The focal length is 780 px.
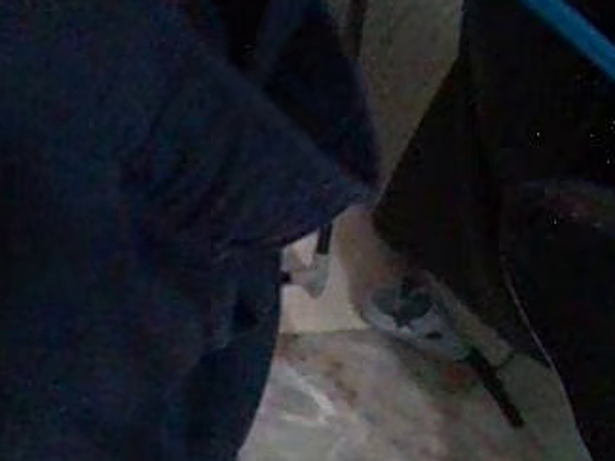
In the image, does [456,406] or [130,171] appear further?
[456,406]

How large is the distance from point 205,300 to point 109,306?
22 millimetres

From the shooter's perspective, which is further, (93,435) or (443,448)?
(443,448)

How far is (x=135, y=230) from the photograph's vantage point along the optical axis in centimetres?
11.7

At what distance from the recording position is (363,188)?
0.509 ft

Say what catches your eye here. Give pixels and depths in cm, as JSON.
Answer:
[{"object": "dark navy garment", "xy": [42, 205], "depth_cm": 10.6}]

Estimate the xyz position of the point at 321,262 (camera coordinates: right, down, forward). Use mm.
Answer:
(14, 33, 856)

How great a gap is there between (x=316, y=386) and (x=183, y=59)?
75.7 cm

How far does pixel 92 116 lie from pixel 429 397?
0.821 m

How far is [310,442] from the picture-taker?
0.806 meters

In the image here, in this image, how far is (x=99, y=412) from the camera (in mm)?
125

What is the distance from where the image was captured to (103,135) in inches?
4.23

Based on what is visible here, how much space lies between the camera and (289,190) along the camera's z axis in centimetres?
13.2

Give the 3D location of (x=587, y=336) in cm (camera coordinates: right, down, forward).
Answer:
(3.0, 1.1, 8.8)

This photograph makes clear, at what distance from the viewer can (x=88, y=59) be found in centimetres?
10.2

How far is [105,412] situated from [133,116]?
5.0 cm

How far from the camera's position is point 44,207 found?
0.106 m
